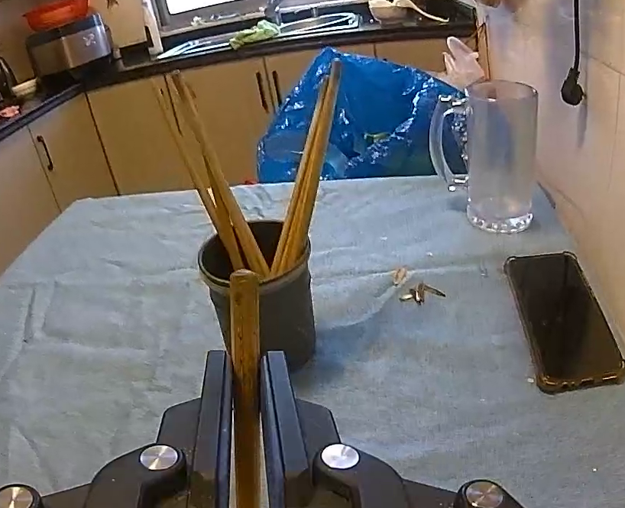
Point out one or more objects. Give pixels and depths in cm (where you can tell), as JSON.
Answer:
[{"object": "blue bag", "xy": [362, 127], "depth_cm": 86.9}, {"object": "black phone", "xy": [565, 321], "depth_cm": 35.4}, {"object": "glass mug", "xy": [500, 157]}]

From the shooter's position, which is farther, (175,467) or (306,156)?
(306,156)

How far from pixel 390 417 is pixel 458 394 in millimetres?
54

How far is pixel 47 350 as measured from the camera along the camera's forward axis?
40.4cm

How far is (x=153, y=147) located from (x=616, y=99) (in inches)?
61.35

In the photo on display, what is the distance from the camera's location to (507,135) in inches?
17.13

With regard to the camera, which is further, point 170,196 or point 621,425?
point 170,196

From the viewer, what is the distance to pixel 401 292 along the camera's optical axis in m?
0.429

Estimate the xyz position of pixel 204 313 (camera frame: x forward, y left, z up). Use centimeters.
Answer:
(43.5, 10.2, -5.7)

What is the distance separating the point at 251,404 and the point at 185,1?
7.513ft

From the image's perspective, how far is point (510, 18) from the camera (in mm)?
916

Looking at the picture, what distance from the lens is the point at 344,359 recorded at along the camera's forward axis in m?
0.370

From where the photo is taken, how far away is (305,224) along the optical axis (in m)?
0.327

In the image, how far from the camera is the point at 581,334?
0.340 meters

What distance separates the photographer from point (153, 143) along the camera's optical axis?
1663 millimetres

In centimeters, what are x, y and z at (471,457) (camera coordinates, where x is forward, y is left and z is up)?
(28.1, -11.0, -13.4)

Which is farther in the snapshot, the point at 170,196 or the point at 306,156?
the point at 170,196

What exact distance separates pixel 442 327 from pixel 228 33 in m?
1.822
